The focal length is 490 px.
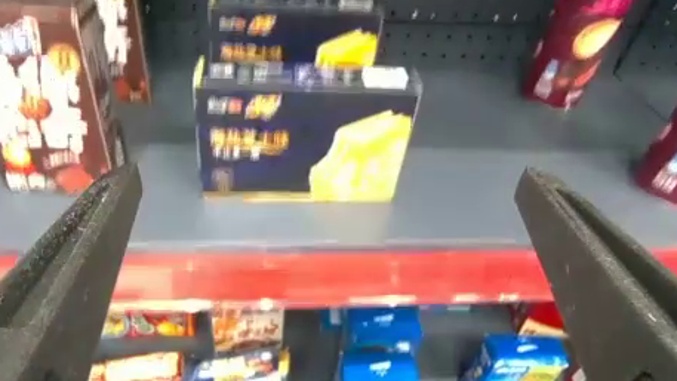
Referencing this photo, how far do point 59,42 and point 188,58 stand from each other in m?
0.261

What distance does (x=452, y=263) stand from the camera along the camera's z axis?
1.297 ft

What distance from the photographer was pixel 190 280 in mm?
352

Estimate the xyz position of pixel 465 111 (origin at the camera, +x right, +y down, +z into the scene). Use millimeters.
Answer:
(137, -85, 556)

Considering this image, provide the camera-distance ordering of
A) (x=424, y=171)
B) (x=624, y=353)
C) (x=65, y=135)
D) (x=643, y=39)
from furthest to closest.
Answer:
1. (x=643, y=39)
2. (x=424, y=171)
3. (x=65, y=135)
4. (x=624, y=353)

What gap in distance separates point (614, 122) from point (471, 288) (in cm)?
31.0

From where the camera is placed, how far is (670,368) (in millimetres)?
75

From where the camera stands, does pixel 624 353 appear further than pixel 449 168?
No

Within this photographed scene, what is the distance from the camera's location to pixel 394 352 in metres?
0.647

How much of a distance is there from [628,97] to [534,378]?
14.84 inches

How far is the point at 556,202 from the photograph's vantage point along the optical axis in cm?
10.6

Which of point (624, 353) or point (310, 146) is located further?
point (310, 146)

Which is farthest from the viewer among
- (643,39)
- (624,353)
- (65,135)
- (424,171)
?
(643,39)

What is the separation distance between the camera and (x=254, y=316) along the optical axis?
664mm

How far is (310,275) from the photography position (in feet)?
1.224

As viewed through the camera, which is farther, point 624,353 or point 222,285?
point 222,285

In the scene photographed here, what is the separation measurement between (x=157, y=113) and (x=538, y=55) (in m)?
0.408

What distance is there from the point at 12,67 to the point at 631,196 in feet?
1.709

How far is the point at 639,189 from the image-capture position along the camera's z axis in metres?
0.496

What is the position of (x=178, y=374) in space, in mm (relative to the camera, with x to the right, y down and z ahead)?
(-204, 234, 602)

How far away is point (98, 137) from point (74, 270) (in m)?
0.299

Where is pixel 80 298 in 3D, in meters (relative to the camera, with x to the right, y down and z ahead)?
(-0.045, 0.019, 0.082)

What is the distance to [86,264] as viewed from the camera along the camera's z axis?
0.085 meters
